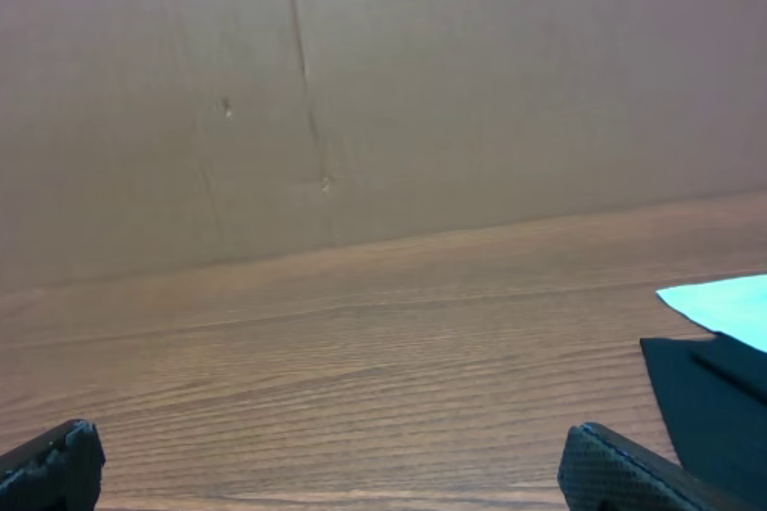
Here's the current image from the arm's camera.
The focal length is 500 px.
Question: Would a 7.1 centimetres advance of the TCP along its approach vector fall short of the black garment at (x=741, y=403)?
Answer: yes

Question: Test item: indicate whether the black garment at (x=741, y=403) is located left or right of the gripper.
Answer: Should be right.

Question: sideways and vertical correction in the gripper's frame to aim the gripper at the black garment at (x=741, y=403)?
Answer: Move the gripper 24.9 centimetres to the right and 13.0 centimetres down.

